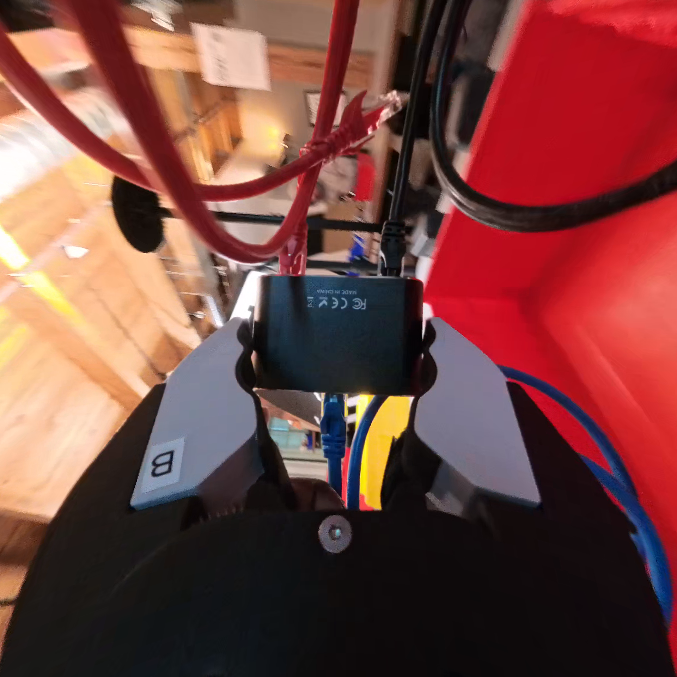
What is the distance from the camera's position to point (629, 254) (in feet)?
0.626

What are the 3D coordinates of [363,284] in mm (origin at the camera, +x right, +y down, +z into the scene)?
(10, -22, 115)

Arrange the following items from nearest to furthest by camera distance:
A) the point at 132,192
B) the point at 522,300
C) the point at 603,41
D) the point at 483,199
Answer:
the point at 483,199 < the point at 603,41 < the point at 522,300 < the point at 132,192

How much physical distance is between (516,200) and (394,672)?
28.1 centimetres

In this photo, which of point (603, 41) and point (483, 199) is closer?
point (483, 199)

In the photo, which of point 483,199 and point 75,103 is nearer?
point 483,199

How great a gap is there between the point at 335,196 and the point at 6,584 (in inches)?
160.65

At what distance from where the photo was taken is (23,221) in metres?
2.311

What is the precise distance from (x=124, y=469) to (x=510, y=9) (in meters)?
0.593

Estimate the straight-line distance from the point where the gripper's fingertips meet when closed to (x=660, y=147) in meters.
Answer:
0.232

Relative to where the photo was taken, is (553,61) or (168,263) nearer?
(553,61)

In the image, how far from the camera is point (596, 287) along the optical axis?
0.213 metres

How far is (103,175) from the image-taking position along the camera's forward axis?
2.620 m

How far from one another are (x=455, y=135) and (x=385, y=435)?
0.523m

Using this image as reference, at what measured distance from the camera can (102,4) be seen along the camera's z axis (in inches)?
1.81

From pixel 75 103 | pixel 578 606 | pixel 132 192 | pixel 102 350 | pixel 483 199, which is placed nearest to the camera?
pixel 578 606

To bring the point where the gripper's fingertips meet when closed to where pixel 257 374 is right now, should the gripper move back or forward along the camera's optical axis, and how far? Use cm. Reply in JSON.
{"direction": "back", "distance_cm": 2.5}

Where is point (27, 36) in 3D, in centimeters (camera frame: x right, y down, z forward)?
(-179.7, -174.4, 164.0)

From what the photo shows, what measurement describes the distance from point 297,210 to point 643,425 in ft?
0.781

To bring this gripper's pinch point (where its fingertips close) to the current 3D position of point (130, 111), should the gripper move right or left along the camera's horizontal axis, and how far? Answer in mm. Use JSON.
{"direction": "left", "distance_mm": 39}

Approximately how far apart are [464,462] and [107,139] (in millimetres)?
3880

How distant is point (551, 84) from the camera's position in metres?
0.180

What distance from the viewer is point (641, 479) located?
17.4 centimetres

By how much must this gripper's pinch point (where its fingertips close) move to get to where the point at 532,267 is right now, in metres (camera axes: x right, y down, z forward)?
(0.180, -0.056, 0.119)

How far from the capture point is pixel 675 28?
114mm

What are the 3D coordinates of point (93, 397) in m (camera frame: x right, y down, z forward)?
(-2.682, 0.646, 3.107)

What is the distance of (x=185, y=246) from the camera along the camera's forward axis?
340.7 cm
